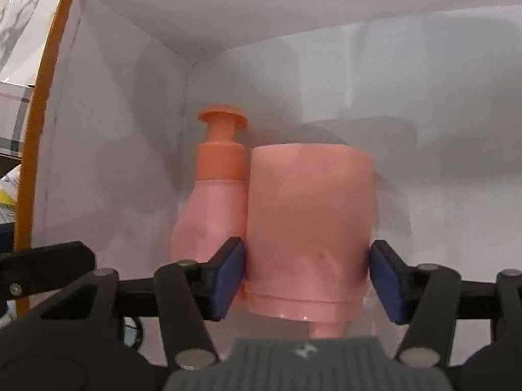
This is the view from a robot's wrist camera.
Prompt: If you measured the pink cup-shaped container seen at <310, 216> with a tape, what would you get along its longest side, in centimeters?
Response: 6.4 centimeters or so.

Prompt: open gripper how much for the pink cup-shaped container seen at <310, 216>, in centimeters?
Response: About 4.5 centimeters, judging by the image.

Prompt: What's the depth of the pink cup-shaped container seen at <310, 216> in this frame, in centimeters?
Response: 13.2 centimeters or so.

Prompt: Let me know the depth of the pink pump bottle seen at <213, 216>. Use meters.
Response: About 0.178 meters from the camera.

